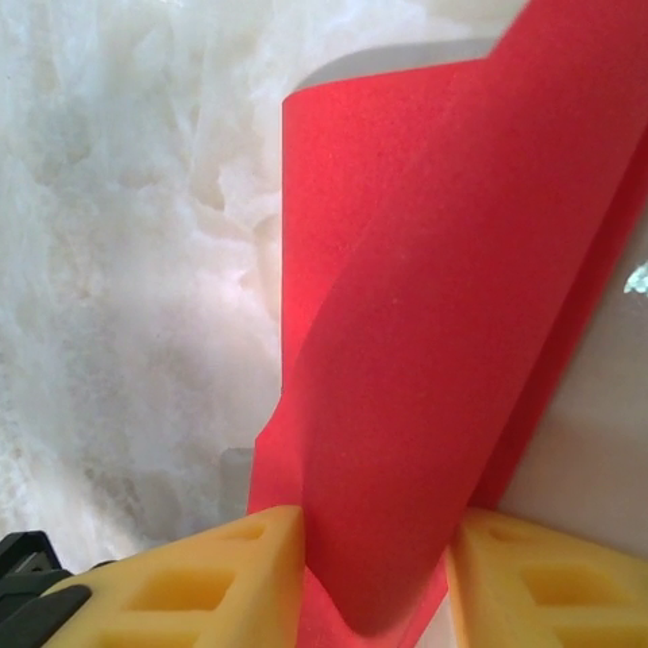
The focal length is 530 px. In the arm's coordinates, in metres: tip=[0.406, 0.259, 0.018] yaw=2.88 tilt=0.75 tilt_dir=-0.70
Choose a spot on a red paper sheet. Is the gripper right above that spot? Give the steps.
Red paper sheet: pixel (463, 199)
Where the gripper would land: (379, 530)
Offset right in the image ≈ 0.019 m
Offset up in the image ≈ 0.055 m
Image right, in the arm's axes = (cos(yaw), sin(yaw)) = (cos(2.88), sin(2.88)) = (-0.966, 0.259)
Image up, in the arm's axes = (-sin(yaw), cos(yaw)) = (-0.259, -0.966)
Move = offset right · image right + offset up · image up = 0.019 · (-0.966, 0.259) + 0.055 · (-0.259, -0.966) = (-0.033, -0.048) m
Goal = tip + move = (0.406, 0.259) + (-0.033, -0.048) = (0.373, 0.211) m
Length of the move = √((-0.033)² + (-0.048)²) = 0.058 m
Lined up (within 0.02 m)? 0.058 ≥ 0.02, so no
